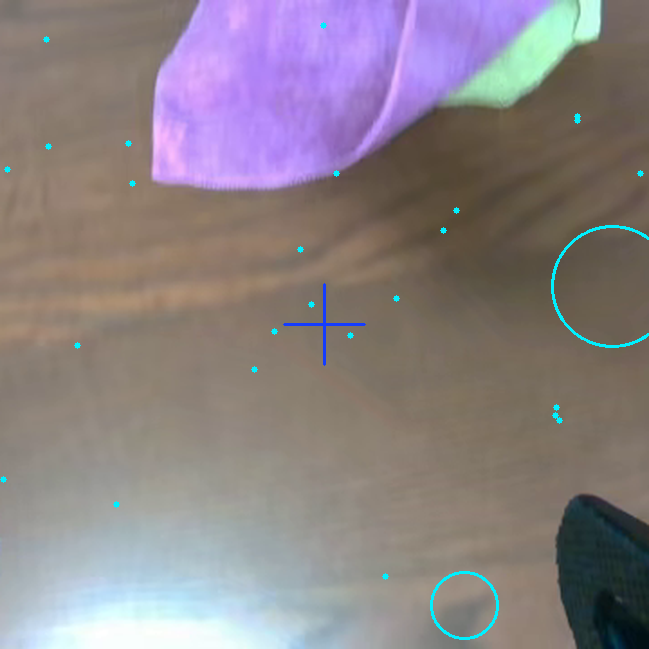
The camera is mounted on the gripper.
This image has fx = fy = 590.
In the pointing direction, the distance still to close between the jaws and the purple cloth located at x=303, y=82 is 266 millimeters.
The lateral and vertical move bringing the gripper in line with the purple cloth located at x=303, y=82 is 16 millimeters to the right and 58 millimeters up.
